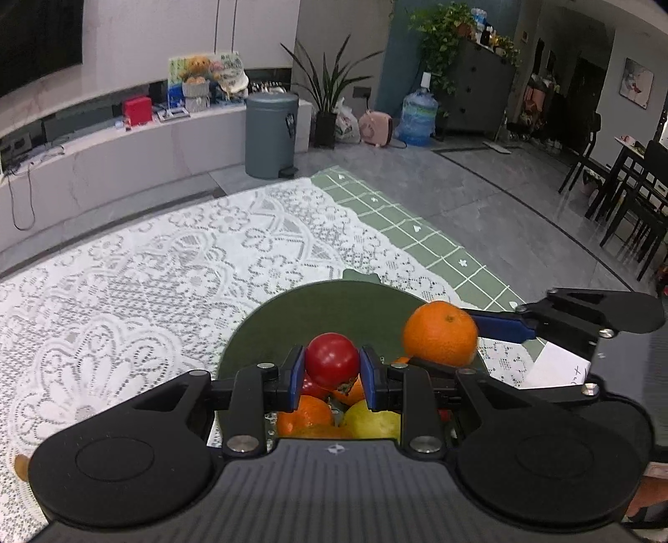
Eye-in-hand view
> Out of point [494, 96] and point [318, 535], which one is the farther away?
It's point [494, 96].
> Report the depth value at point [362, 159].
Estimated at 1.79 meters.
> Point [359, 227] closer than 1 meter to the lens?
yes
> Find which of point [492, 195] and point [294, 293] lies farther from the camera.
Point [492, 195], by depth.
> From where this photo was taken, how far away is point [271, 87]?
It's 1.53 meters away.
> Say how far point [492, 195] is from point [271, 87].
Estimated: 1.50 meters.
